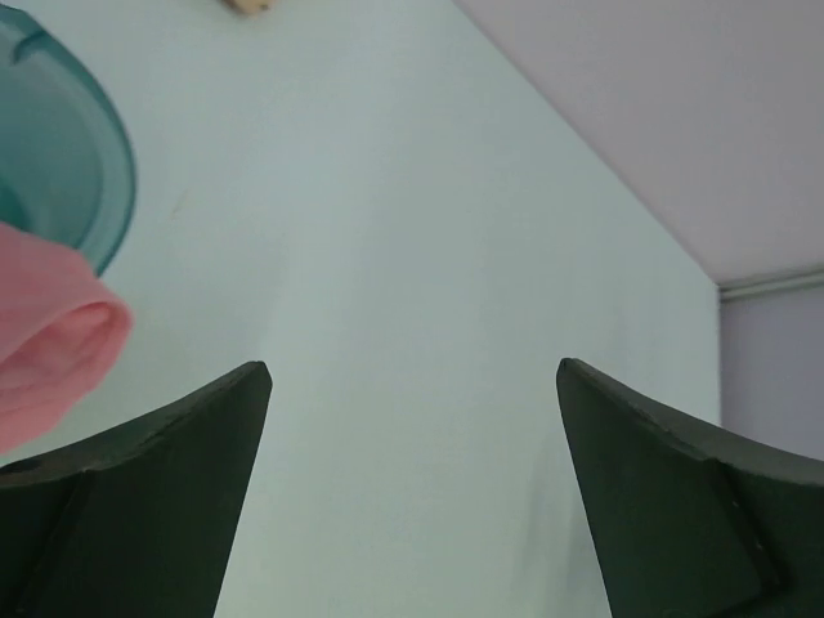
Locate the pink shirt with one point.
(50, 349)
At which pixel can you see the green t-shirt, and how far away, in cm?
I can't find the green t-shirt in this picture.
